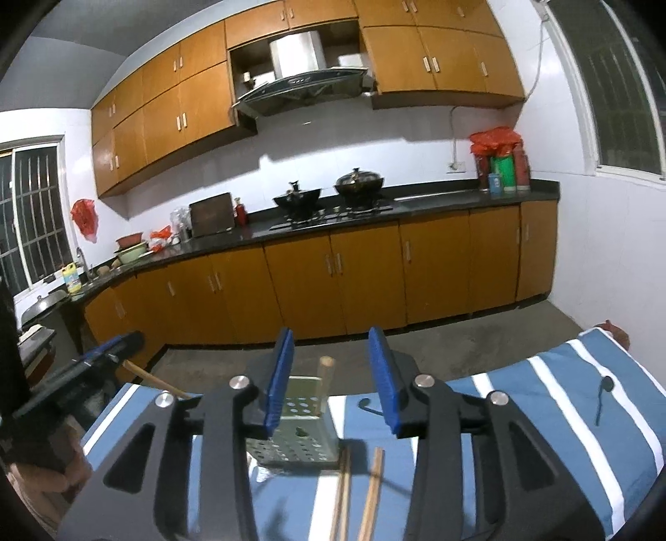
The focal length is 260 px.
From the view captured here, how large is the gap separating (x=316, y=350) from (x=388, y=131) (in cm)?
161.7

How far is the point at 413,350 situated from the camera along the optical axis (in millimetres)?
1390

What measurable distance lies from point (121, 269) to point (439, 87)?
2.647 meters

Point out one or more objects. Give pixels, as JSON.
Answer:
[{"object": "slanted stick", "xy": [153, 378]}, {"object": "perforated metal utensil holder", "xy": [299, 416]}]

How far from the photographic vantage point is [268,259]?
1.436m

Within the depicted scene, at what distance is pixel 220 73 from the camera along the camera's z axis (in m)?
1.217

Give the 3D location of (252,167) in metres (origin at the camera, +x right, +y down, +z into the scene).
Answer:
(-0.608, -0.802, 1.807)

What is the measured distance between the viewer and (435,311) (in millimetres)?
1501

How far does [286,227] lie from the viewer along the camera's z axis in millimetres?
1474

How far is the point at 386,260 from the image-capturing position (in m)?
1.394

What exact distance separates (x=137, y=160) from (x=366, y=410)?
221.9 centimetres

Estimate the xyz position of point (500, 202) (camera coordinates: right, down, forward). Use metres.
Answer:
(0.991, -0.401, 1.222)

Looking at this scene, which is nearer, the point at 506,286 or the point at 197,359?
the point at 506,286

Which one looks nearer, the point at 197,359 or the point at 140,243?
the point at 197,359

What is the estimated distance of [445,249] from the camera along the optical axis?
1.341m

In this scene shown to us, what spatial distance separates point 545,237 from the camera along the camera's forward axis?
4.065 ft

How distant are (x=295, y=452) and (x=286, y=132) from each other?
6.379ft

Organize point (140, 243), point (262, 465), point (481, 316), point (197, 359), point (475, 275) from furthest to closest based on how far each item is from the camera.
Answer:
point (140, 243) → point (197, 359) → point (481, 316) → point (475, 275) → point (262, 465)
